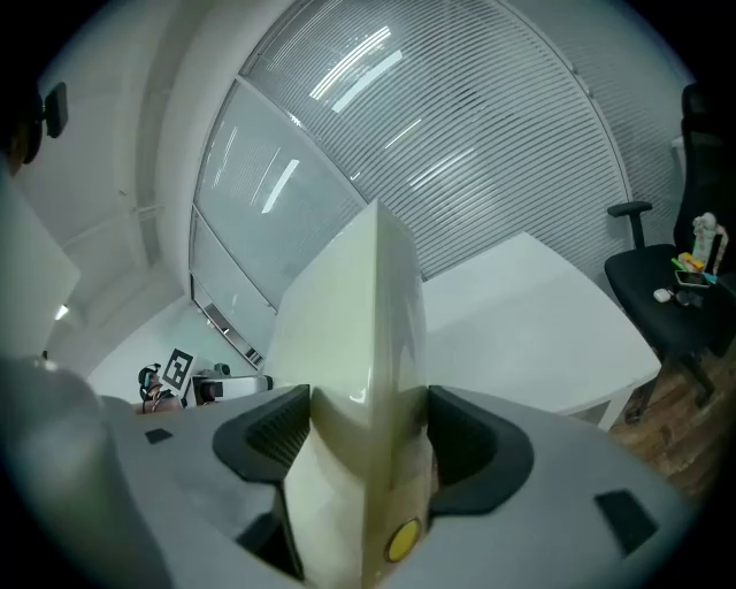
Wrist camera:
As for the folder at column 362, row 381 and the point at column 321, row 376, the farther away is the point at column 321, row 376.
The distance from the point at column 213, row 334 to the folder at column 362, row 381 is 3128 mm.
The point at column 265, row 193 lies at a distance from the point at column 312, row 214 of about 319 mm.
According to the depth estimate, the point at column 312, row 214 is 746 mm from the camera.
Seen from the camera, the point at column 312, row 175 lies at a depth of 647 mm.
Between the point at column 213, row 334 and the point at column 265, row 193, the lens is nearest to the point at column 265, row 193.
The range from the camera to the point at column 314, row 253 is 859 mm.
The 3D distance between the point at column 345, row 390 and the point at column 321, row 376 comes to 26 mm.
